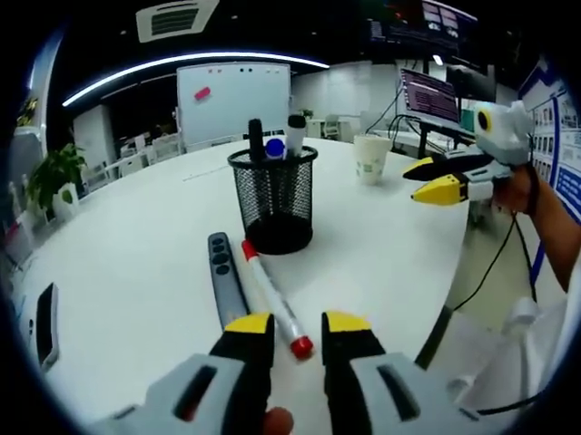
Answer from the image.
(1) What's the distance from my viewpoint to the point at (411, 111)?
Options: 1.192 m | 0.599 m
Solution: 0.599 m
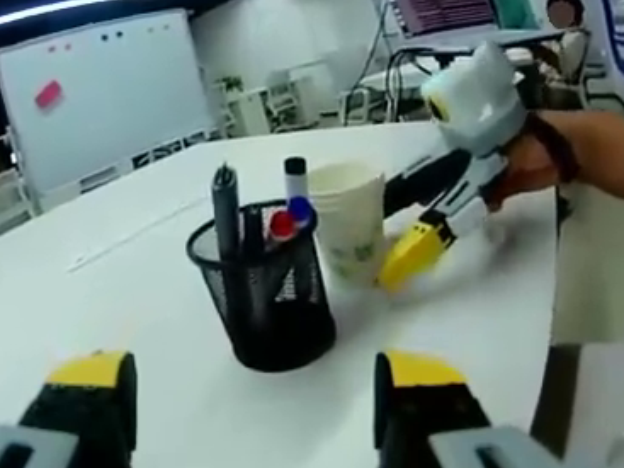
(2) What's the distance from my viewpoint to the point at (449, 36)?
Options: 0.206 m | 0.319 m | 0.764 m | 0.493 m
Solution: 0.764 m
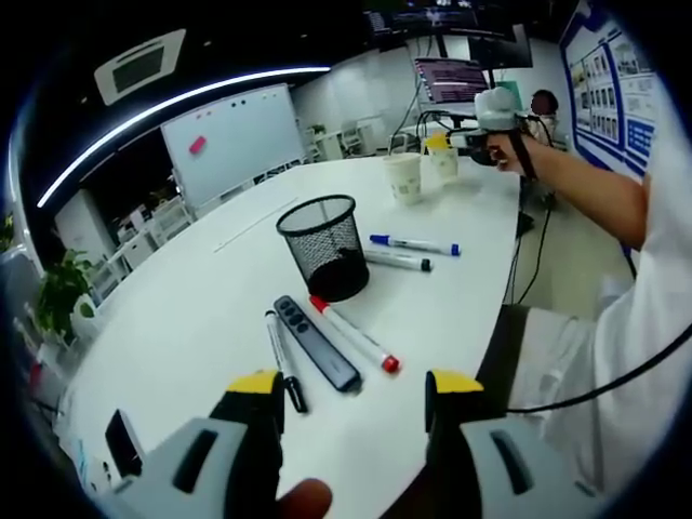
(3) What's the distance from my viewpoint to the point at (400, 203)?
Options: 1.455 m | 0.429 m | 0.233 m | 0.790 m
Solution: 0.429 m
